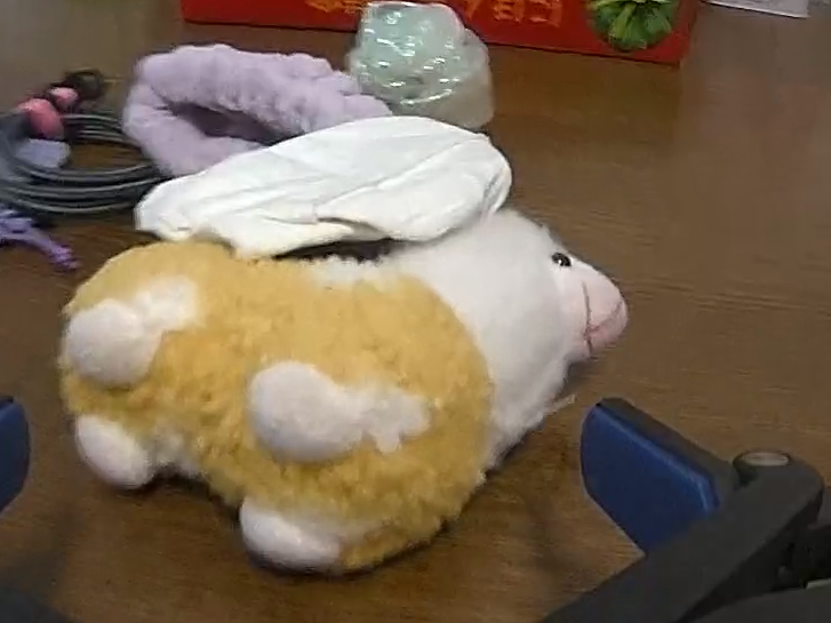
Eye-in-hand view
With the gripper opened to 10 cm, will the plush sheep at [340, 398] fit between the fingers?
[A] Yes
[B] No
[A] Yes
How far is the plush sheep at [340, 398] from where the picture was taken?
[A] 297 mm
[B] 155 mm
[B] 155 mm
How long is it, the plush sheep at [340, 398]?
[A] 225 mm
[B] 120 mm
[B] 120 mm
